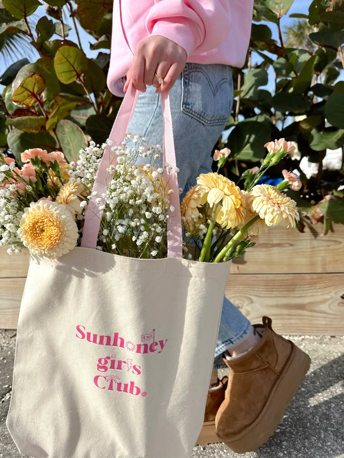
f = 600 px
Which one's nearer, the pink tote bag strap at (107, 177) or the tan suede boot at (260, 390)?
pink tote bag strap
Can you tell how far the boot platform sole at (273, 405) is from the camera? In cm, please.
118.7
